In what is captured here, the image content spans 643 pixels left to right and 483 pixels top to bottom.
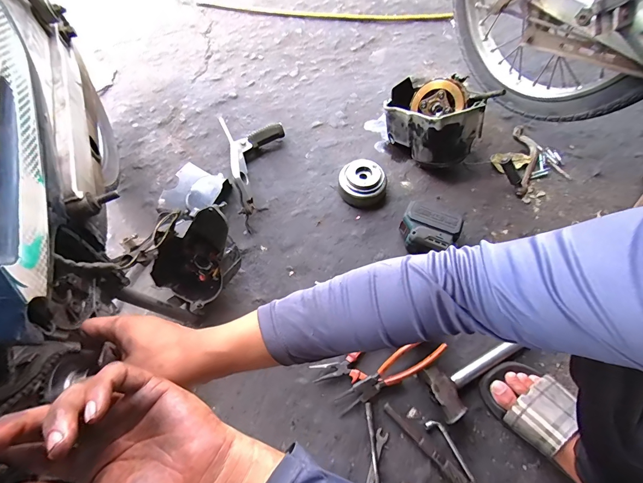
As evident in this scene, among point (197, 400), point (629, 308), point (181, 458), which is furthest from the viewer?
point (197, 400)

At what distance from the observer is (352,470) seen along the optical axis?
1.701 ft

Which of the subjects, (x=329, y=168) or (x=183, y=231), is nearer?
(x=183, y=231)

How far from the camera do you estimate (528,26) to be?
0.644m

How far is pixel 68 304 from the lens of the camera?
354 mm

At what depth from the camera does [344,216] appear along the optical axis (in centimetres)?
71.2

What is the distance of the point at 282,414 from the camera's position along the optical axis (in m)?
0.550

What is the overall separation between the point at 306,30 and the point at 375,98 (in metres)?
0.395

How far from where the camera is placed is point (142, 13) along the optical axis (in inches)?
43.08

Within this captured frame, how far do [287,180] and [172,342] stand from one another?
1.779 feet

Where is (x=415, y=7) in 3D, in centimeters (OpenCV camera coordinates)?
(33.8, -83.6, 112.8)

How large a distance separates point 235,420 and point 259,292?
231 millimetres

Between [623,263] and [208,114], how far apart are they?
3.009 ft

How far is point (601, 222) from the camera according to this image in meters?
0.231

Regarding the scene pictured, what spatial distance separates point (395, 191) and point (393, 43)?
587 millimetres

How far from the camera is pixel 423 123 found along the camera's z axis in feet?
2.156

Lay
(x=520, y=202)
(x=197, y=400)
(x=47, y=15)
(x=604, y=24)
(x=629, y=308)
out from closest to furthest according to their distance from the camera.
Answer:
(x=629, y=308), (x=197, y=400), (x=604, y=24), (x=47, y=15), (x=520, y=202)

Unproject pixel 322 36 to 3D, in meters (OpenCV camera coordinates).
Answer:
(0.004, -0.664, 1.024)

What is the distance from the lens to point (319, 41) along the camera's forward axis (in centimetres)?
102.0

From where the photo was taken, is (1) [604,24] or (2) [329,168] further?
(2) [329,168]

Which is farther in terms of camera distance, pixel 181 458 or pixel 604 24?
pixel 604 24

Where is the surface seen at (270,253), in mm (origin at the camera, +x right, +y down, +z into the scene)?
(-111, 27, 683)

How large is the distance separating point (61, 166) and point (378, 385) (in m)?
0.543
